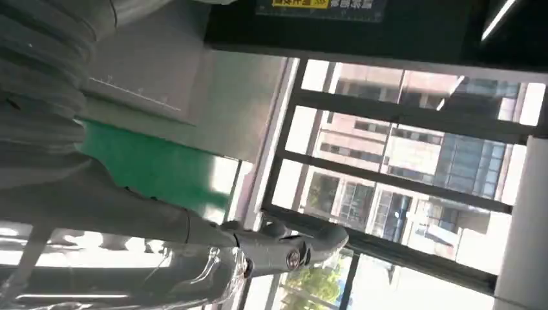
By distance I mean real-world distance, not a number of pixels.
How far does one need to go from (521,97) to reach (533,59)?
8.806 feet

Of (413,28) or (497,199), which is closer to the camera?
(413,28)

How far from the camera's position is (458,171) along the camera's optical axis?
2432 mm

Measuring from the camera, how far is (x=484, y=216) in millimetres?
2322

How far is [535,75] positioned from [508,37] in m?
0.055

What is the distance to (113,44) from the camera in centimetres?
34.5

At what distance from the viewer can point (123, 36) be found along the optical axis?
356 mm

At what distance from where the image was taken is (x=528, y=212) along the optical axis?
2.089 m

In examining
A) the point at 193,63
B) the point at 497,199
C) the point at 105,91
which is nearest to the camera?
the point at 105,91

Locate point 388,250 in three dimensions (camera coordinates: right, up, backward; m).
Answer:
(1.014, -0.837, -2.487)

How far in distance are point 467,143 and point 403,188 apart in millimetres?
670

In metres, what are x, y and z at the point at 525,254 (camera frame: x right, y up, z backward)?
(1.872, -0.733, -2.066)

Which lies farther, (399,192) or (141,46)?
(399,192)

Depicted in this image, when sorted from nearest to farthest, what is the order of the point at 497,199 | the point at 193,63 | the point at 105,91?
the point at 105,91
the point at 193,63
the point at 497,199

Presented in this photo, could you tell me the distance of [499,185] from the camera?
230.8 cm

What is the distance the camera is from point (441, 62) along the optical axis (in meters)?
0.368

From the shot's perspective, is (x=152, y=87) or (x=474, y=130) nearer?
(x=152, y=87)

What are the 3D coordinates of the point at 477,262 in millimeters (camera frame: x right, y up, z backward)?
(1669, -875, -2282)

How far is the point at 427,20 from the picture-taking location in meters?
0.372

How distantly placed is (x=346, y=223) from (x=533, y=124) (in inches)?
68.18

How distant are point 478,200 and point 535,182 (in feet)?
1.291

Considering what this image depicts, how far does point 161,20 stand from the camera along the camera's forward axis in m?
0.401

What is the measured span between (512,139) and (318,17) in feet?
8.734
